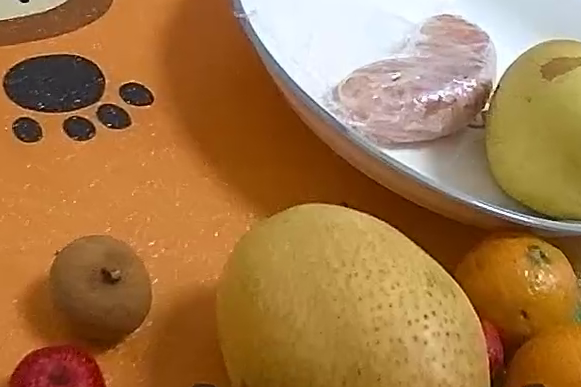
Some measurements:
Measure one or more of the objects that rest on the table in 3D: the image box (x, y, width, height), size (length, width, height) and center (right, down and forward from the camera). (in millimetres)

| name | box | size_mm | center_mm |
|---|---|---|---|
| brown round fruit | [48, 236, 103, 108] | [24, 21, 24] | [-51, 28, 190] |

